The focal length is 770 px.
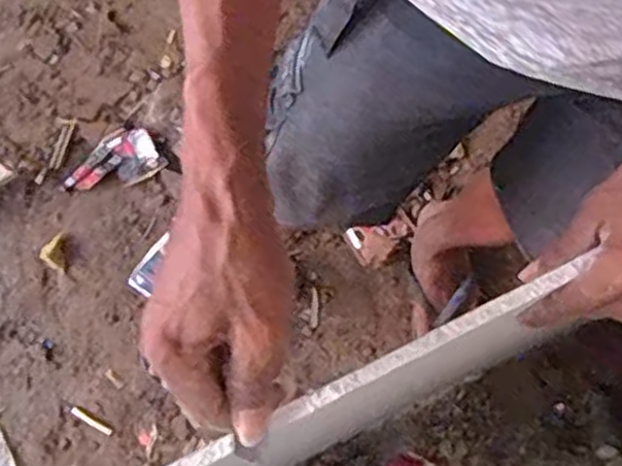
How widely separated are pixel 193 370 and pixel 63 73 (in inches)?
44.16

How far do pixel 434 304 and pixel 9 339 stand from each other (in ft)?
2.206

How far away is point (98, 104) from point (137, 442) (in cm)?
58.3

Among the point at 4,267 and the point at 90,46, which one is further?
the point at 90,46

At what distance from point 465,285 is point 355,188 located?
0.494 m

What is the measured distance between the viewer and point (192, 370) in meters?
0.361

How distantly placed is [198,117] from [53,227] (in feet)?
3.237

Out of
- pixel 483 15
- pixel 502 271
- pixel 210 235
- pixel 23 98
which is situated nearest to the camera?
pixel 210 235

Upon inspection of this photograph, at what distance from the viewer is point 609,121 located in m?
0.748

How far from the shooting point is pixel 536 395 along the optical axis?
118.1 cm

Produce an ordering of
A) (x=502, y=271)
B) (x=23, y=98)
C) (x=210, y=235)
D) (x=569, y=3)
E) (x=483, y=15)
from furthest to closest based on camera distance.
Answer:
(x=23, y=98), (x=502, y=271), (x=483, y=15), (x=569, y=3), (x=210, y=235)

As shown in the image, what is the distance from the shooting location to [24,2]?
138.4 cm

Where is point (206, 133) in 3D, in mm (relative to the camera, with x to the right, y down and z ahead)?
(-47, -45, 348)

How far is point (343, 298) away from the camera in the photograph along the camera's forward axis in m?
1.269

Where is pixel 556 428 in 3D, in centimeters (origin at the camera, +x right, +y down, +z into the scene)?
(36.8, 29.3, 116.3)

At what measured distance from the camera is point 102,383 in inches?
46.61

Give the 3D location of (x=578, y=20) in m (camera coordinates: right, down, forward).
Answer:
(0.151, -0.120, 0.454)

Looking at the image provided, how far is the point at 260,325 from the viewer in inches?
13.48

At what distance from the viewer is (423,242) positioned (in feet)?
3.900

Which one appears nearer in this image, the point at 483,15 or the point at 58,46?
the point at 483,15

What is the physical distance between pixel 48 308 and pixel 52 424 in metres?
0.185

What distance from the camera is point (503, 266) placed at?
1.144 meters

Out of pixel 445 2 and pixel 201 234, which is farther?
pixel 445 2
